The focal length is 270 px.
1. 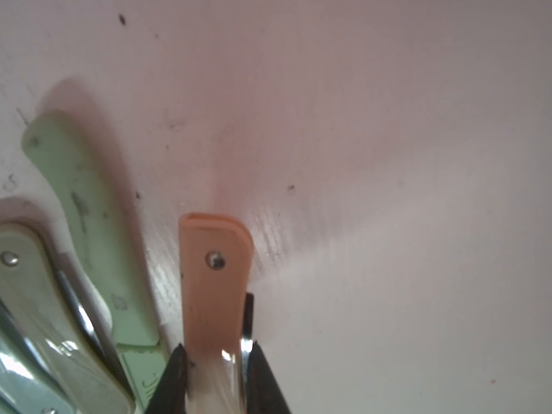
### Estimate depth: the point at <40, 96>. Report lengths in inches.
2.7

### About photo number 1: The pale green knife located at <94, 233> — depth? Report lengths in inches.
3.0

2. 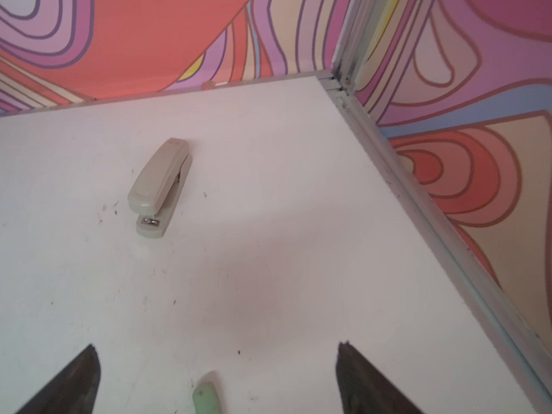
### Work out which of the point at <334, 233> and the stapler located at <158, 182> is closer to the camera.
stapler located at <158, 182>

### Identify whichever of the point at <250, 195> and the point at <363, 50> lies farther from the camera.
point at <363, 50>

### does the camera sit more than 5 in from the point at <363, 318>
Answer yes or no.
Yes

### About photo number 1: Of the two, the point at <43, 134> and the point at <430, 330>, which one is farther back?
point at <430, 330>

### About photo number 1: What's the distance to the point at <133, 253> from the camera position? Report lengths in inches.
3.5

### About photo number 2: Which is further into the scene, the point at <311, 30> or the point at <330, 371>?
point at <311, 30>

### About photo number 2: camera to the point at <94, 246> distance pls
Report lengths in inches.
9.3

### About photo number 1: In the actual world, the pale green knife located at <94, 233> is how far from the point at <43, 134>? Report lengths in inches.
1.2

